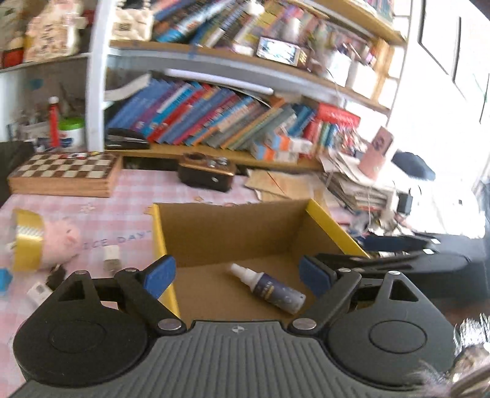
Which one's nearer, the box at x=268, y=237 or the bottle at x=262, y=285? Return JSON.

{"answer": "bottle"}

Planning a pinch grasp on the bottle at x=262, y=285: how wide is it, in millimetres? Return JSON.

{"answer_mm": 31}

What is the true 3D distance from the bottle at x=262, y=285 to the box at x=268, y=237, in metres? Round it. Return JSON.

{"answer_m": 0.08}

